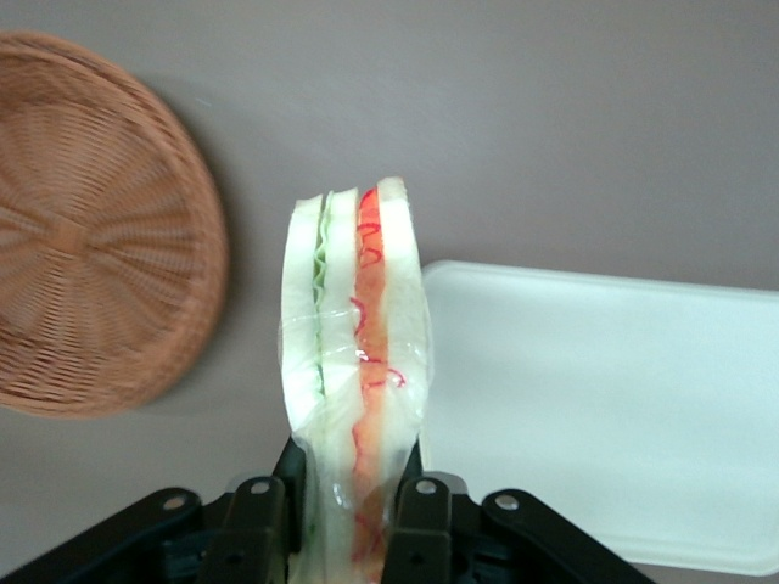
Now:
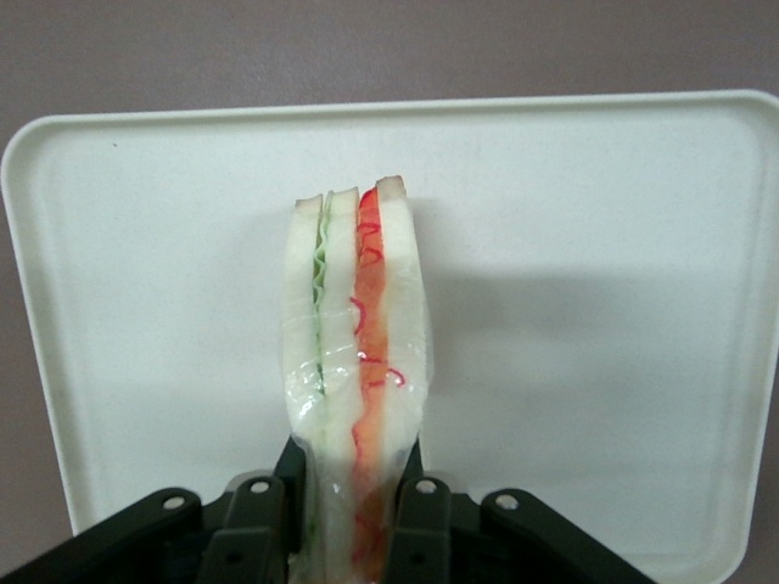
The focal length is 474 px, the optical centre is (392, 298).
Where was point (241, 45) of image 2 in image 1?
[559, 233]
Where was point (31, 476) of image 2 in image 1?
hidden
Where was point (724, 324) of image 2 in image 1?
out of view
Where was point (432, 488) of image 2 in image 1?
on the gripper
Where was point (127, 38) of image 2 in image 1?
[494, 220]
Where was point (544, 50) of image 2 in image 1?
[728, 259]
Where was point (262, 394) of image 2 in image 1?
[522, 428]
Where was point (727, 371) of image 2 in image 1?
out of view
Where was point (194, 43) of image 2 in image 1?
[532, 227]
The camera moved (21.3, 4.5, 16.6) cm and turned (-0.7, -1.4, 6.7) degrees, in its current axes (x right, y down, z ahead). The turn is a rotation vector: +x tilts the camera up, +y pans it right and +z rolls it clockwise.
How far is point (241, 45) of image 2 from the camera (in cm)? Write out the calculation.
Same point in image 1: (559, 233)
Lens distortion: small
Without the rotation = (559, 233) rotated by (0.7, 1.4, -6.7) degrees = (563, 207)
Shift in x = 563 - 241 = 322 px
Pixels from centre = 563 - 392 = 171 px
Depth = (focal length * move right - pixels from centre * move ahead) / shift = (474 * 21.3 - 171 * 16.6) / 322 = (10096.2 - 2838.6) / 322 = 7257.6 / 322 = 22.5 cm
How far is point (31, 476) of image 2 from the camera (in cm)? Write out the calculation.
Same point in image 1: hidden, so can't triangulate
Depth ≈ 28.1 cm
